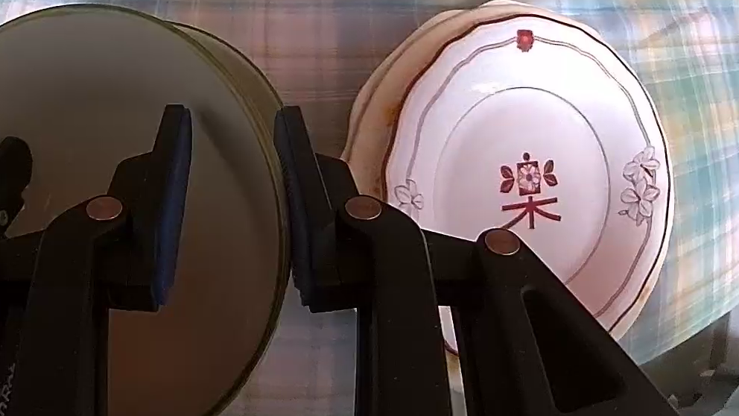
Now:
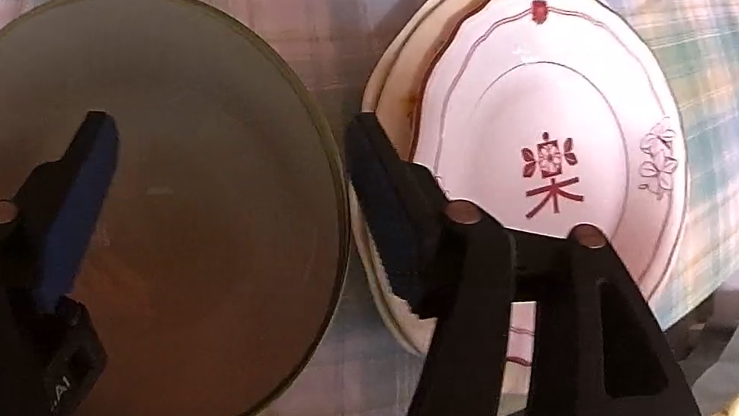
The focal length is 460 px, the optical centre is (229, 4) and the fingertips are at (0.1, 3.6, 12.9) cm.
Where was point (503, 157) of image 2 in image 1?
[481, 172]
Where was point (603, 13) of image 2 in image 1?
[592, 44]
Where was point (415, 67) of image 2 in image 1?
[398, 84]
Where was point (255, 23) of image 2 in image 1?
[269, 39]
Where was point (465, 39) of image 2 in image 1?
[447, 61]
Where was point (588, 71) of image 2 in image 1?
[573, 99]
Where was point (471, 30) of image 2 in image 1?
[454, 53]
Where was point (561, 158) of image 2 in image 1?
[540, 178]
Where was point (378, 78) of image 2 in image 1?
[366, 92]
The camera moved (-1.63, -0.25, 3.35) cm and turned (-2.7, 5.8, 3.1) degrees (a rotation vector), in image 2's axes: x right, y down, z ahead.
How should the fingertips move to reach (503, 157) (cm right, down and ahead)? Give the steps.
In image 1: (481, 172)
Lens distortion: too large to triangulate
Depth by eye ≈ 17.5 cm
Right of the camera ≈ 12.5 cm
Down from the camera ≈ 7.0 cm
From the fingertips = (right, down, depth) − fingertips = (12.5, 7.0, 17.5) − (0.1, 3.6, 12.9) = (12.4, 3.4, 4.6) cm
Would closing now pinch that exact spot? no
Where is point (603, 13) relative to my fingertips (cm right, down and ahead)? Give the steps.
In image 1: (592, 44)
Lens distortion: too large to triangulate
Depth by eye ≈ 18.0 cm
Right of the camera ≈ 19.4 cm
Down from the camera ≈ 0.4 cm
From the fingertips = (right, down, depth) − fingertips = (19.4, 0.4, 18.0) − (0.1, 3.6, 12.9) = (19.3, -3.2, 5.1) cm
Would closing now pinch that exact spot? no
